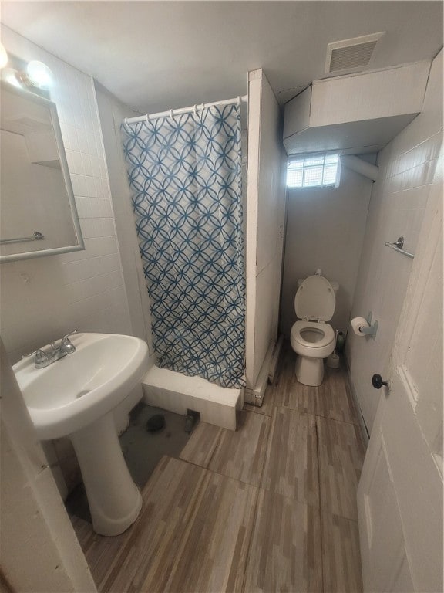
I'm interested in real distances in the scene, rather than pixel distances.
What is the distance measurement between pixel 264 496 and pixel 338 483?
1.44 ft

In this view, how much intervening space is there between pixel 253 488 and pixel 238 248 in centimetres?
141

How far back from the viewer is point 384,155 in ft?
5.64

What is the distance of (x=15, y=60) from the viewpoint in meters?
0.91

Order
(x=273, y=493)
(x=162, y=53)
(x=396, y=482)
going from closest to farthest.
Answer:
(x=396, y=482), (x=162, y=53), (x=273, y=493)

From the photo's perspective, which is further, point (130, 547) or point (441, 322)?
point (130, 547)

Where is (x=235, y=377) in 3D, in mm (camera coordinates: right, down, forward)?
(102, 607, 1675)

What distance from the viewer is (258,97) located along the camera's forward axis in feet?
3.79

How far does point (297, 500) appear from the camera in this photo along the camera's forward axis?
1204 mm

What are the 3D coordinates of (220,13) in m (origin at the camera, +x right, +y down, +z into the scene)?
(0.00, -1.06, 0.84)

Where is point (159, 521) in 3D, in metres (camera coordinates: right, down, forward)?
(-0.32, 1.15, 1.14)

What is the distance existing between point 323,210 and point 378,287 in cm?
100

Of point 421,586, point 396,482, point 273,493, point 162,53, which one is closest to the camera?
point 421,586

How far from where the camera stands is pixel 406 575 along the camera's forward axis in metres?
0.58

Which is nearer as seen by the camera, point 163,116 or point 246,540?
point 246,540

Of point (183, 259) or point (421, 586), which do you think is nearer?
point (421, 586)

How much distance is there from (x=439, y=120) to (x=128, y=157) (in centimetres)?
163

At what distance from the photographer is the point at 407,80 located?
114 cm

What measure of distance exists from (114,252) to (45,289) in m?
0.47

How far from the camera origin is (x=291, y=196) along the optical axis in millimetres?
2230

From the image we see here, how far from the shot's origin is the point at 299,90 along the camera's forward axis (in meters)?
1.36

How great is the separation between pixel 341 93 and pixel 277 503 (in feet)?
7.44

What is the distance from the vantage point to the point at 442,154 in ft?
2.09
